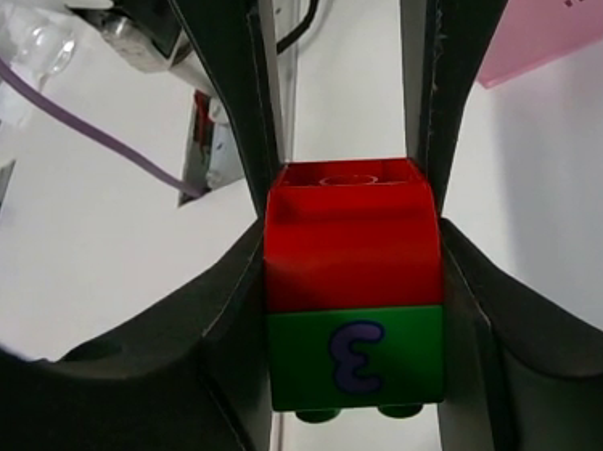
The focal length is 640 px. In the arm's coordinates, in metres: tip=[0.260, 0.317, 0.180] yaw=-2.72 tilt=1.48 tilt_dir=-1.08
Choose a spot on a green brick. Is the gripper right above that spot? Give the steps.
Green brick: at (356, 352)
Going straight down, the gripper lands at: (353, 234)
Gap right in the picture ≈ 0.013 m
Gap up in the picture ≈ -0.033 m
Picture right, in the arm's axes = (cos(yaw), sin(yaw)) = (cos(-2.72), sin(-2.72)) = (-0.912, -0.409)
Picture up, in the arm's axes = (-sin(yaw), cos(yaw)) = (0.409, -0.912)
Move = gap right * picture right + gap up * picture up = 0.013 * (-0.912, -0.409) + (-0.033) * (0.409, -0.912) = (-0.025, 0.025) m
Goal = tip + move = (0.260, 0.317) + (-0.025, 0.025) = (0.235, 0.342) m
Length of the move = sqrt((-0.025)^2 + 0.025^2) = 0.035 m
Lined up (within 0.02 m)? 0.035 >= 0.02, so no
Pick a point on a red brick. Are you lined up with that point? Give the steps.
Red brick: at (354, 241)
Going straight down, the gripper lands at: (353, 234)
Gap right in the picture ≈ 0.020 m
Gap up in the picture ≈ -0.017 m
Picture right, in the arm's axes = (cos(yaw), sin(yaw)) = (cos(-2.72), sin(-2.72)) = (-0.912, -0.409)
Picture up, in the arm's axes = (-sin(yaw), cos(yaw)) = (0.409, -0.912)
Move = gap right * picture right + gap up * picture up = 0.020 * (-0.912, -0.409) + (-0.017) * (0.409, -0.912) = (-0.025, 0.007) m
Goal = tip + move = (0.260, 0.317) + (-0.025, 0.007) = (0.235, 0.324) m
Length of the move = sqrt((-0.025)^2 + 0.007^2) = 0.026 m
Lined up (within 0.02 m)? 0.026 >= 0.02, so no
